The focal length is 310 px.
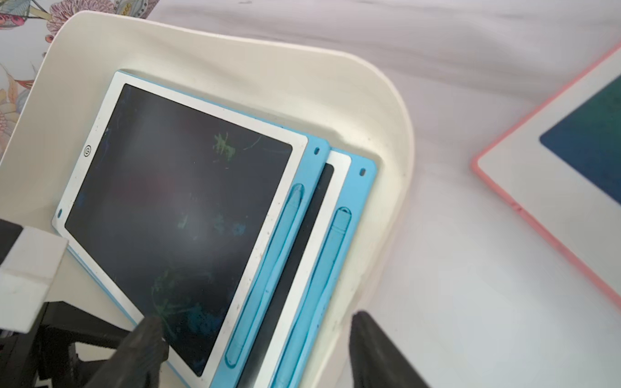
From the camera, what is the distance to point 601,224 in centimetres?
16.6

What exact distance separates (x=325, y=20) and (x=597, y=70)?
15.6 cm

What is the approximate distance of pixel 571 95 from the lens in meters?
0.178

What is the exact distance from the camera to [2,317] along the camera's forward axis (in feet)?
0.330

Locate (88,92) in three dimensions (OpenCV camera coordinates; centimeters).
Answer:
(-21.6, -9.1, 25.6)

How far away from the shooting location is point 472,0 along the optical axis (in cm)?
20.2

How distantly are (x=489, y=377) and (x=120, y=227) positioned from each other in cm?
25.9

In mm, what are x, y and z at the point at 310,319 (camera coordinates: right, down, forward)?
(-2, 65, 182)

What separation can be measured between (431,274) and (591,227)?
2.70 inches

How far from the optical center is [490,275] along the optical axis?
179 millimetres

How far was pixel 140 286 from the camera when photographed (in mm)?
227

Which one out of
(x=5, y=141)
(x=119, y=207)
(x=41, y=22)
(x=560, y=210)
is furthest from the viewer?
(x=5, y=141)

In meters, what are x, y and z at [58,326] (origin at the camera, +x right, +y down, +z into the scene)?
(-0.147, 0.073, 0.161)

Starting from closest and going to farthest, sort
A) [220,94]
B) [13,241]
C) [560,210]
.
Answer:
1. [13,241]
2. [560,210]
3. [220,94]

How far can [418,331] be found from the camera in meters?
0.186

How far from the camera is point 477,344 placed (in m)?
0.177

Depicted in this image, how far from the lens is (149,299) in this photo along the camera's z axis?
22.4 centimetres

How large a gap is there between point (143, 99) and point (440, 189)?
0.237m

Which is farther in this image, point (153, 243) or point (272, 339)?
point (153, 243)

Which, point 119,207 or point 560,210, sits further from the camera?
point 119,207

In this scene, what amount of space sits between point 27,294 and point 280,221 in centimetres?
12.7

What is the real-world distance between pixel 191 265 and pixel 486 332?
0.174 metres

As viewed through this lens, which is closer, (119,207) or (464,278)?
(464,278)
